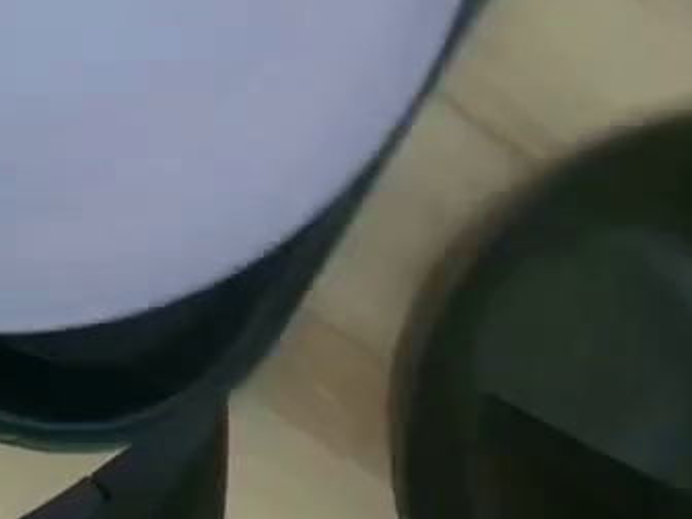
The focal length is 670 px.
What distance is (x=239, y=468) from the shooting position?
0.220 m

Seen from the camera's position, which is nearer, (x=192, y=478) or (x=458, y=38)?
(x=192, y=478)

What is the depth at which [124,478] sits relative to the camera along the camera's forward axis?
71 mm

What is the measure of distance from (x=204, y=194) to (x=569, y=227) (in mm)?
112

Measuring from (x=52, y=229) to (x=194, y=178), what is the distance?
0.043 metres

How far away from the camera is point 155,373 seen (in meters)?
0.202

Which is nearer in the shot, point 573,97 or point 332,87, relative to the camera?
point 332,87

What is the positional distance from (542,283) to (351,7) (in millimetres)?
103

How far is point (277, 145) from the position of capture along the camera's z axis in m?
0.188

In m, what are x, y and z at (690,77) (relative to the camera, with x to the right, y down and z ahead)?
(0.111, -0.059, 0.234)

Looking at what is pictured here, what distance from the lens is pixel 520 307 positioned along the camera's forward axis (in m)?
0.220

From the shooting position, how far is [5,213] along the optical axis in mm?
184

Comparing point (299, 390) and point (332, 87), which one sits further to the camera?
point (299, 390)

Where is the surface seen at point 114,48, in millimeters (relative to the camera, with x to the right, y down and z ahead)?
(-67, -61, 192)

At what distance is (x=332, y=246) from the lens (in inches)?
7.86

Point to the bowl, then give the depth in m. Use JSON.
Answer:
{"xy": [672, 340], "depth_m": 0.230}

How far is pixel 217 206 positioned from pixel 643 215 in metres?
0.128

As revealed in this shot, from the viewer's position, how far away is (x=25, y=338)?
0.658 ft
